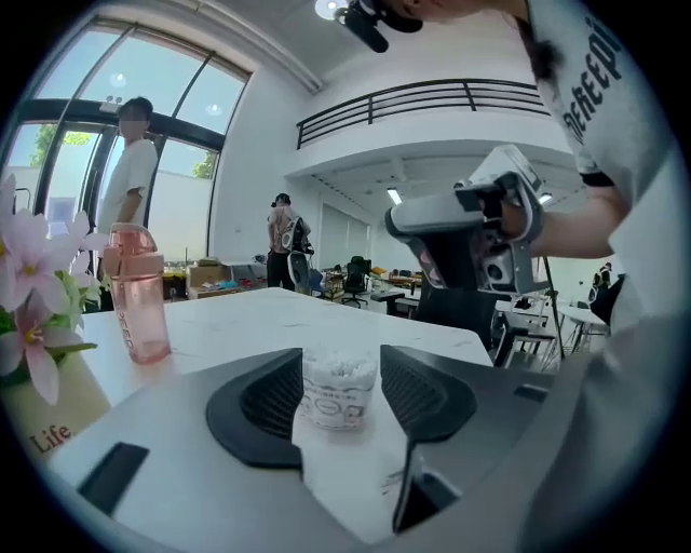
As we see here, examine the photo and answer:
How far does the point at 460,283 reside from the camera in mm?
150

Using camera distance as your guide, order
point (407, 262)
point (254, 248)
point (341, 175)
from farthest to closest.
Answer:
1. point (407, 262)
2. point (341, 175)
3. point (254, 248)

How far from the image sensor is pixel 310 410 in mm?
118

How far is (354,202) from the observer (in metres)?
4.914

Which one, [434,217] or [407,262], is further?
[407,262]

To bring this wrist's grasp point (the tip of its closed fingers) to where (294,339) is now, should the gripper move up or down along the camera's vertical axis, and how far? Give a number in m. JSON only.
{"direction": "down", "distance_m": 0.075}

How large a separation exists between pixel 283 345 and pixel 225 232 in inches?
97.97

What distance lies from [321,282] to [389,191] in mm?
2458

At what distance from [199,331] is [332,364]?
30.7 centimetres

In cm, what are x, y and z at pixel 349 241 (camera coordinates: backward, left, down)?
(-519.3, -20.8, -98.4)

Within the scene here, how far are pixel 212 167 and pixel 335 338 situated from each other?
307.9 centimetres

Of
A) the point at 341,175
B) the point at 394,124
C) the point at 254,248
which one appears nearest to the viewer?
the point at 394,124

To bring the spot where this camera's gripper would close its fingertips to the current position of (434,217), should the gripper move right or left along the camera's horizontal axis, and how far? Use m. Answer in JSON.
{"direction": "right", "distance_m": 0.065}

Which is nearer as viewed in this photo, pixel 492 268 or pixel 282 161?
pixel 492 268

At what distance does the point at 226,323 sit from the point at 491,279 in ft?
1.487

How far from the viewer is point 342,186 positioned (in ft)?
12.412

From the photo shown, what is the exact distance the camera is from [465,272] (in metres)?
0.146

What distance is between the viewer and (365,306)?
12.256 ft

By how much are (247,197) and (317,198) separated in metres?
1.745

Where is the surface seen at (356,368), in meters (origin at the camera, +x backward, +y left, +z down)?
(-0.117, -0.011, 0.077)

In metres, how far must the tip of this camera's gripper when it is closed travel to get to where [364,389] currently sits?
0.040

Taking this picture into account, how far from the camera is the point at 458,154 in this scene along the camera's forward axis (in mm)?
1902

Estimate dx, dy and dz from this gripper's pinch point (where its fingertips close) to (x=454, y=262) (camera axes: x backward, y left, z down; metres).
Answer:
(-0.035, -0.103, -0.062)

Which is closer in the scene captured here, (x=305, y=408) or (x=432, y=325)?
(x=305, y=408)

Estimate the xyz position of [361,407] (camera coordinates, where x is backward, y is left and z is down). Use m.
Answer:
(-0.113, -0.015, 0.114)

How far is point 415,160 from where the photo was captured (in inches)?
91.04

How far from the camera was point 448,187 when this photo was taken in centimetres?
301.7
